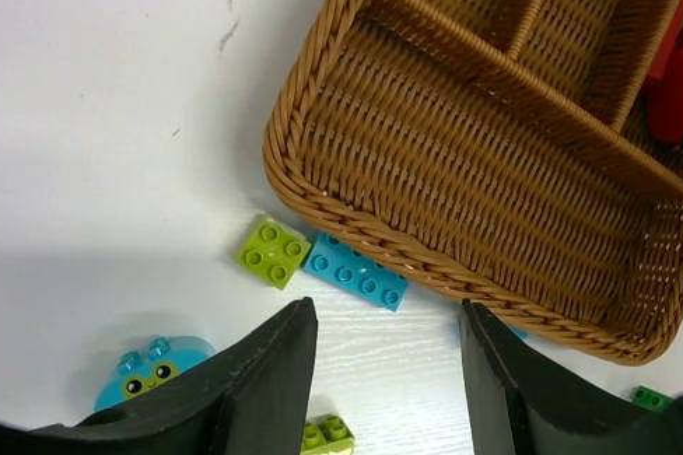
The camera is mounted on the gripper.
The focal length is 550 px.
**If you cut the photo vertically between the blue lego seen at x=143, y=370 and the green lego seen at x=273, y=251, would the green lego seen at x=273, y=251 be on the left-hand piece? Return JSON.**
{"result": "no"}

**If someone blew on the brown wicker tray seen at x=456, y=130 from the side facing the middle of the photo, which way would it drift in the image, left or right? Return JSON.**
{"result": "right"}

**Turn the picture a quarter turn counterclockwise: would the green lego seen at x=273, y=251 be below or above the blue lego seen at x=143, y=370? Return JSON.**
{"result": "above"}

